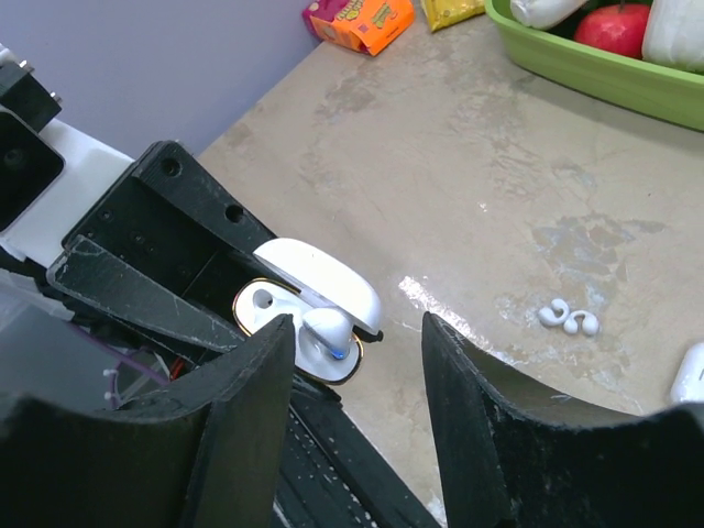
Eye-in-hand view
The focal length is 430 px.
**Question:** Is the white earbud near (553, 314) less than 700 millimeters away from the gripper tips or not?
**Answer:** yes

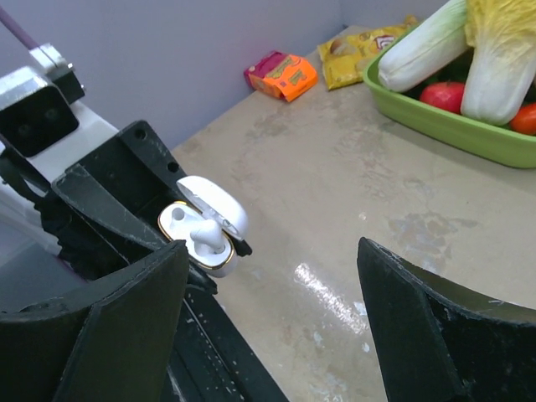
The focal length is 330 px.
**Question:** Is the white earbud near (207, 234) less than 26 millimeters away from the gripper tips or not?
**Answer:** no

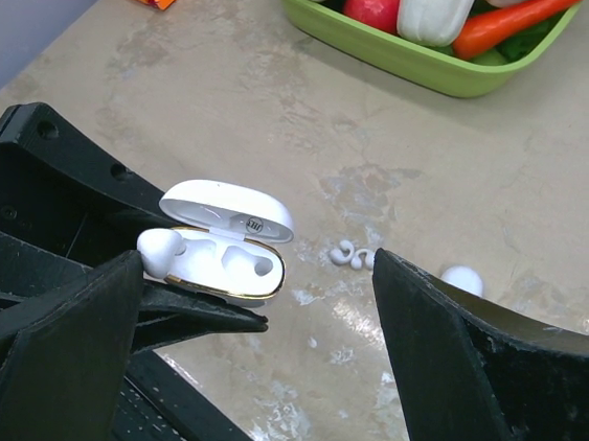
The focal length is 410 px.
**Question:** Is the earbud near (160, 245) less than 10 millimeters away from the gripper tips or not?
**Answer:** no

